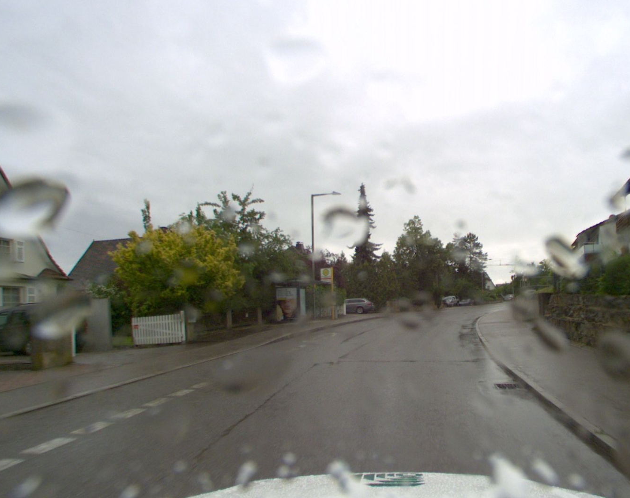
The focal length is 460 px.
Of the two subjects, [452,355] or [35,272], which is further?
[35,272]

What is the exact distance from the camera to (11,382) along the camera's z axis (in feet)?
29.2

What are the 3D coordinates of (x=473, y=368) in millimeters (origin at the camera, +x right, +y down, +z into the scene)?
(3460, 2549, 9299)

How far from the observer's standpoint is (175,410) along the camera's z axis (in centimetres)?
655

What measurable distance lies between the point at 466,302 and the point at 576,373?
70.8 meters

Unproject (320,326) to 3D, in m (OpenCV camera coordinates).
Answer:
(0.40, 3.79, 22.25)

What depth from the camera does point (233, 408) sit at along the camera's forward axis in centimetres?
657

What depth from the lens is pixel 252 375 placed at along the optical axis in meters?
9.26

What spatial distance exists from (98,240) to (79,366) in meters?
40.3

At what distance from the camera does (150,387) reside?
8.21 meters

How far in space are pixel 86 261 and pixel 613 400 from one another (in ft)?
156

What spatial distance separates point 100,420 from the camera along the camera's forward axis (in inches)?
235

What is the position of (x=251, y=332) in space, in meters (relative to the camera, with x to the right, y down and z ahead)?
(-2.49, 3.41, 18.96)

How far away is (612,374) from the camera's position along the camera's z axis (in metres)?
7.25

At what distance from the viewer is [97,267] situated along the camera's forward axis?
44512 mm

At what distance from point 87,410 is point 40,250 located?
27.4m

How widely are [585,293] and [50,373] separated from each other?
13.6 m

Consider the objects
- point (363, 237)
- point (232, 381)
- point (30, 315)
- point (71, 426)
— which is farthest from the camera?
point (363, 237)

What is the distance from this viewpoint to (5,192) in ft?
95.8

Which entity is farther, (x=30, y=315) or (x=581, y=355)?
(x=30, y=315)

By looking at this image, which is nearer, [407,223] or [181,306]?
[181,306]

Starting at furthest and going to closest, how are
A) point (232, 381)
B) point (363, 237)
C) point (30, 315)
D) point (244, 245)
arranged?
point (363, 237) → point (244, 245) → point (30, 315) → point (232, 381)

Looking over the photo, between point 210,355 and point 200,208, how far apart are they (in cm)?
788
